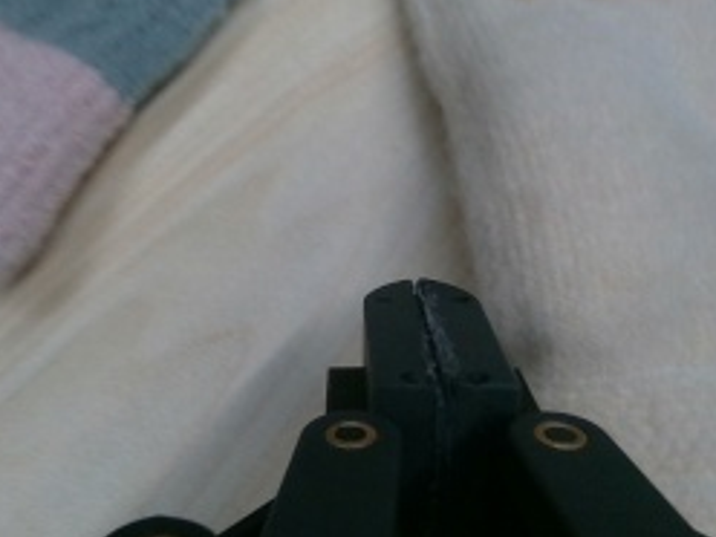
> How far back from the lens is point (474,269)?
0.122 metres
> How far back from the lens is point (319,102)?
0.149 metres
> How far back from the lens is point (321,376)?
0.126 metres
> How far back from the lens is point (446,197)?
0.140 metres
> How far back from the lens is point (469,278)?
0.125 metres
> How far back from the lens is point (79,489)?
0.119 metres
